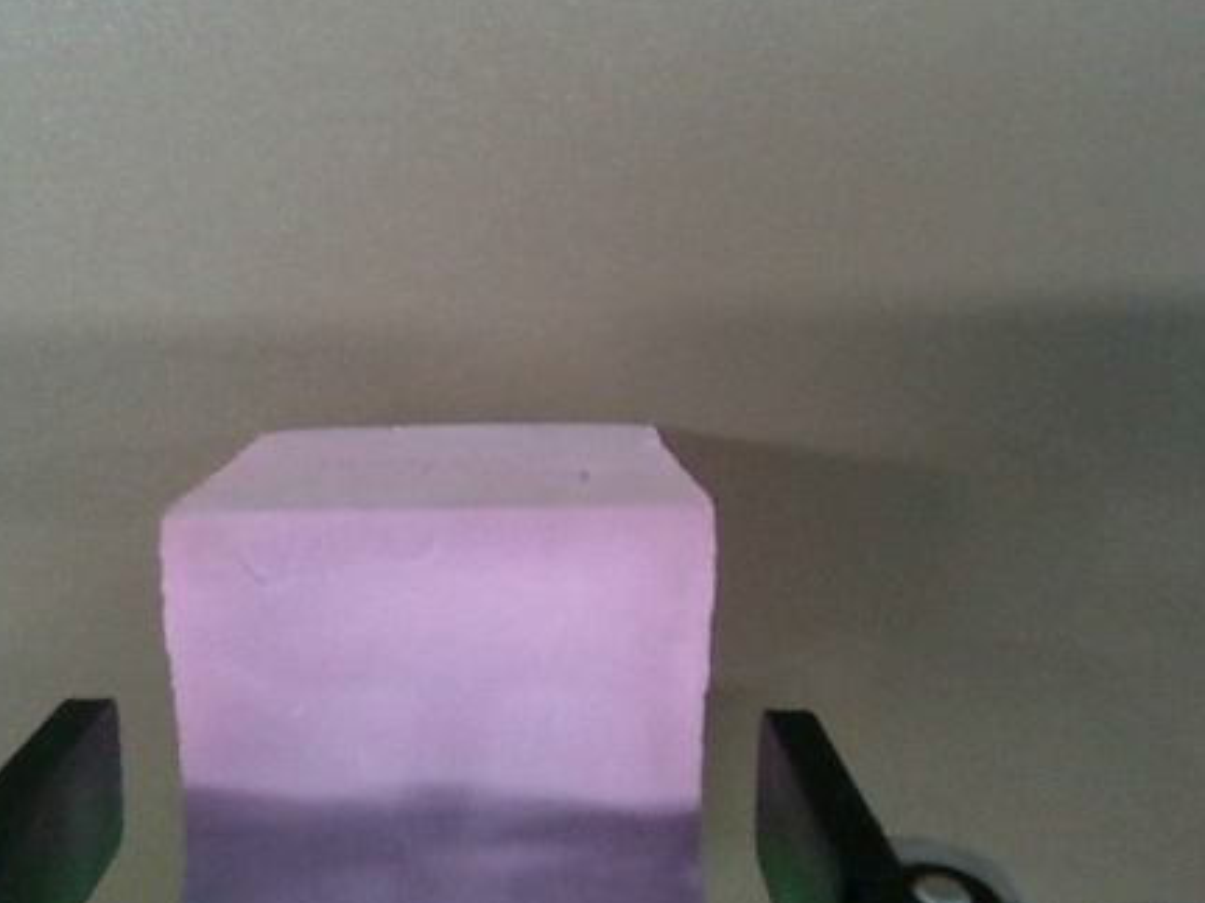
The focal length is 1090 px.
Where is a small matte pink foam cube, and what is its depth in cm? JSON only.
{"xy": [440, 627], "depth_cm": 11.9}
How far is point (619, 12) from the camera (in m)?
0.162
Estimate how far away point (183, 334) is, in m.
0.173
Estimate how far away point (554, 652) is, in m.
0.121
